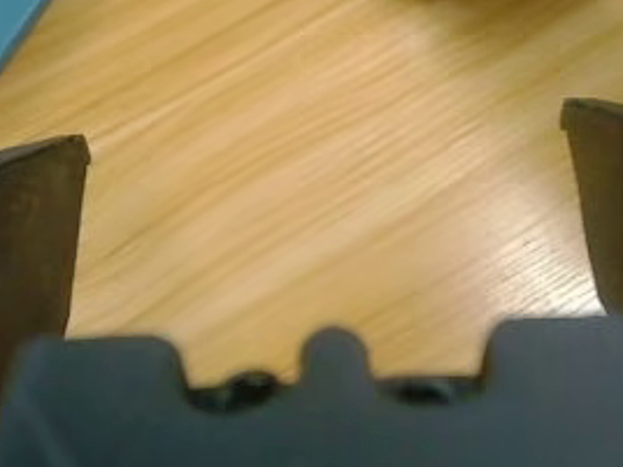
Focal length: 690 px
Compute the depth of the surface at 96,135 in camera coordinates.
Answer: 28.9 centimetres
How much distance lies between the surface at 382,212 and the surface at 98,170, point to point?
Answer: 12.0 centimetres
Between the surface at 98,170 and the surface at 377,419, which is nearer the lens?
Answer: the surface at 377,419
I want to know how far the surface at 377,49 is from the camera.
Answer: 29.8 centimetres
So how far away from us is the surface at 382,212 in this picture?
Answer: 28.7 centimetres
What's the distance to the surface at 614,17 from the camera position?
Answer: 30.3 centimetres
